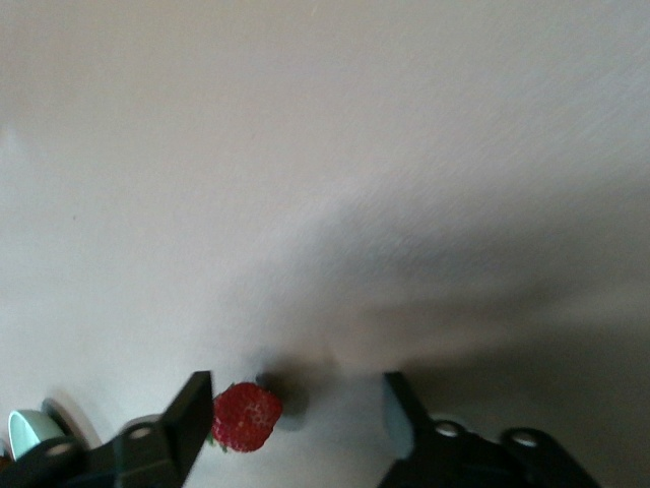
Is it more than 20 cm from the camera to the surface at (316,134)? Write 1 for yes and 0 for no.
0

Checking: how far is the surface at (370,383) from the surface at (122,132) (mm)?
201 mm.

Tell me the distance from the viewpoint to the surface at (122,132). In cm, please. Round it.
23 cm.

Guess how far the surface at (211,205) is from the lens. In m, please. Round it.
0.20 m.

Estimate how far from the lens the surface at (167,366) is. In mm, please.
259 mm.

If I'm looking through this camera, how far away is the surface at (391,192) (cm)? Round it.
14 cm.

